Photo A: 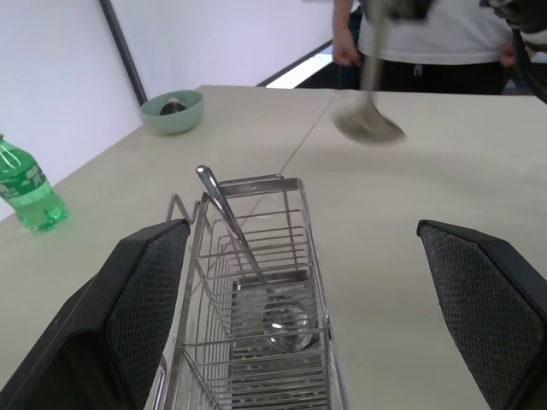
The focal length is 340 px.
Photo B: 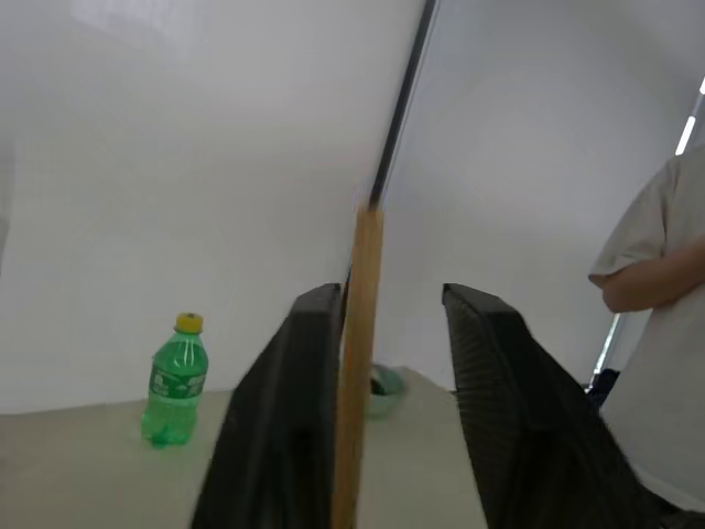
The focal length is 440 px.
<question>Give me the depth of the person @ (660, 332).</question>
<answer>32.7 in</answer>
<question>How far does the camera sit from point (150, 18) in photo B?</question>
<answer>21.4 in</answer>
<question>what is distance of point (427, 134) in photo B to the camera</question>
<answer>35.1 in</answer>
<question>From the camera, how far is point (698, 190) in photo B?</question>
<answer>32.3 in</answer>
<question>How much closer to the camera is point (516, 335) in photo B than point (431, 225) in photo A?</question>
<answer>1.0 in</answer>
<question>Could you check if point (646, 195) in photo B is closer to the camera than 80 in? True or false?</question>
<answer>true</answer>
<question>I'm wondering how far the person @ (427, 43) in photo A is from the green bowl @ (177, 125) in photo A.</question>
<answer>25.6 in</answer>
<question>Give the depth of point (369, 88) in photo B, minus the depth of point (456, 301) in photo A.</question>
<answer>28.8 in</answer>
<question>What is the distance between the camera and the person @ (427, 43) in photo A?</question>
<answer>33.0 in</answer>
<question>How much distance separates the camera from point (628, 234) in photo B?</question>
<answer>34.4 in</answer>
